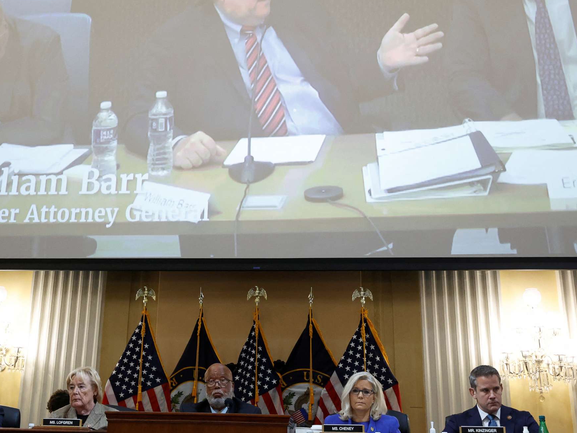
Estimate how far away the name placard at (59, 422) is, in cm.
400.0
